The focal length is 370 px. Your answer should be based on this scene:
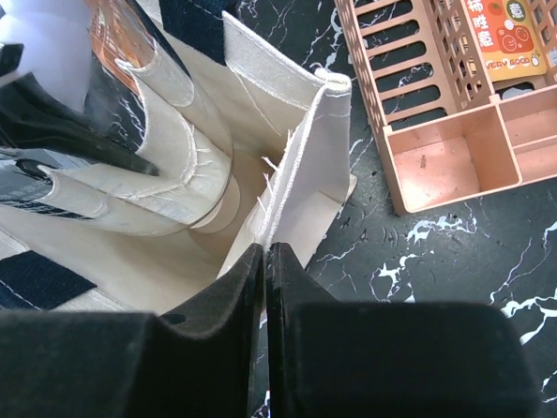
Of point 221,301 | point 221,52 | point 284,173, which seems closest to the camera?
point 221,301

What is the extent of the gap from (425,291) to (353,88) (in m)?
0.215

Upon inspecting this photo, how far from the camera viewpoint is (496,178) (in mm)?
299

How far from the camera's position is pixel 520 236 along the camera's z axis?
1.096ft

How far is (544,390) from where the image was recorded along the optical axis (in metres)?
0.029

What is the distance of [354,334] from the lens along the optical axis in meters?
0.033

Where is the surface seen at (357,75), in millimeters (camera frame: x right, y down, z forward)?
(81, -136, 371)

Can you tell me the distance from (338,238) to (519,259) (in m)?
0.168

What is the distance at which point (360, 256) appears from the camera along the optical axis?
0.367 meters

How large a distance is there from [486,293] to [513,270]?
0.107 ft

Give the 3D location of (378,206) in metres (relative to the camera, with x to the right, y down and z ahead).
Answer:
(0.100, -0.002, 0.365)

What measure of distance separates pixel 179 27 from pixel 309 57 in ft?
0.814

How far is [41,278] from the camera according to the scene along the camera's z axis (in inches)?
6.47

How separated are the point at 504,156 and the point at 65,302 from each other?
0.973ft

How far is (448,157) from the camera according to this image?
0.349 meters

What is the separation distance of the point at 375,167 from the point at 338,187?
69mm

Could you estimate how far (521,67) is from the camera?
1.036 feet

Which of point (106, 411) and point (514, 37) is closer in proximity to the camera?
point (106, 411)

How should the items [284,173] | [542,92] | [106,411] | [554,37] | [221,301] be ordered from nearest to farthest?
[106,411]
[221,301]
[284,173]
[542,92]
[554,37]

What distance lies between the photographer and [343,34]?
382 mm

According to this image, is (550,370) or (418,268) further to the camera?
(418,268)

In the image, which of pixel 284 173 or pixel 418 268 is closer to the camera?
pixel 284 173

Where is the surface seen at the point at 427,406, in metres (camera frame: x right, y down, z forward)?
(0.012, 0.016, 0.029)
